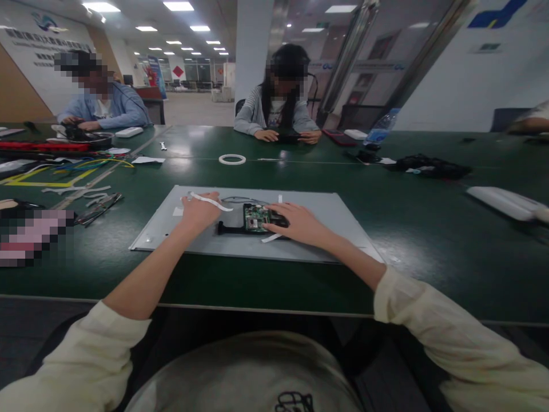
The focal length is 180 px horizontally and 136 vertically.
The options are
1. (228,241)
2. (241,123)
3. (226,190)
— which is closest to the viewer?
(228,241)

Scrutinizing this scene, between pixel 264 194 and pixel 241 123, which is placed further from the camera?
pixel 241 123

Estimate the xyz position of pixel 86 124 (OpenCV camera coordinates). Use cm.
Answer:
(-110.3, -64.4, 78.5)

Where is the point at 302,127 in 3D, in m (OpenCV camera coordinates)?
(0.157, -0.616, 1.087)

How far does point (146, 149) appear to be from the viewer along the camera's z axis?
668 mm

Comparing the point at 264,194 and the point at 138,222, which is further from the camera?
the point at 264,194

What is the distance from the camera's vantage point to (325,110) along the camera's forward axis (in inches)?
118.77

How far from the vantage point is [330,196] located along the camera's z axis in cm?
53.6

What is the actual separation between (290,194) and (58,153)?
3.103 ft

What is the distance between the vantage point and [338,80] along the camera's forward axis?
2.71m

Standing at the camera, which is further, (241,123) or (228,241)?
(241,123)

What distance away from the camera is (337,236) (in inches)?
13.53

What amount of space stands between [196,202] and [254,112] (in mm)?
1113

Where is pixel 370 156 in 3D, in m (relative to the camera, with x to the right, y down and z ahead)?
(0.364, -0.262, 0.810)

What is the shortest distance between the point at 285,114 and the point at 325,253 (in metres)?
1.23

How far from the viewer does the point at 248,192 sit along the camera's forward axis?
1.620 ft

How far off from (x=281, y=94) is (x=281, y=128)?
0.819 ft

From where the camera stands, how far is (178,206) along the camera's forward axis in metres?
0.39

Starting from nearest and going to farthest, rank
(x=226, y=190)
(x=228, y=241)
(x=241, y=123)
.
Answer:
(x=228, y=241), (x=226, y=190), (x=241, y=123)

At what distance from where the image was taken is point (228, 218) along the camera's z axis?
0.38 m

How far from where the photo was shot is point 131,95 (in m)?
0.90

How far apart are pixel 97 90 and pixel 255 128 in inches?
39.74

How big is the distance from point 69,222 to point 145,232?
0.650ft
